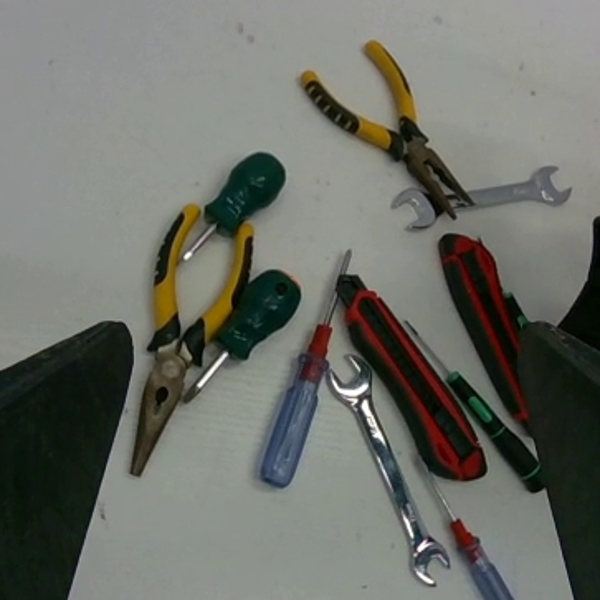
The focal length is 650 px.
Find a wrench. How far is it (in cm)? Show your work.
Position in the image: (356, 394)
Opposite edges: (351, 380), (432, 559)
Size in pixels = √((432 - 351)² + (559 - 380)²) = 196 px
Real size ≈ 12.0 cm
Depth = focal length · real size / size in pixels = 650 · 12.0 / 196 = 39.8 cm
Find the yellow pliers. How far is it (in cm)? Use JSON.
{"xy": [407, 146], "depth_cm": 48.6}
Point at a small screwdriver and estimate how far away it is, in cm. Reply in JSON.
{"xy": [295, 419], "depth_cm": 38.4}
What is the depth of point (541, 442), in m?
0.135
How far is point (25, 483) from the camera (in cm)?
10.2
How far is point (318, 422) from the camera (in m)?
0.403
